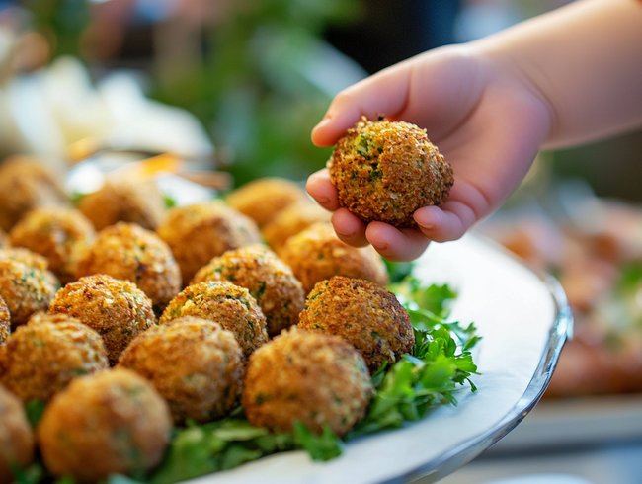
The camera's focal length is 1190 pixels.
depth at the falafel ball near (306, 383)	381mm.
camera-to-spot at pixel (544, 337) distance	473mm.
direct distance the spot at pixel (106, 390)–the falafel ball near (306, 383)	63mm.
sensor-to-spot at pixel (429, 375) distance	414mm.
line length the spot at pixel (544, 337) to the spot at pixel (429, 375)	78mm.
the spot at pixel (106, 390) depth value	365mm.
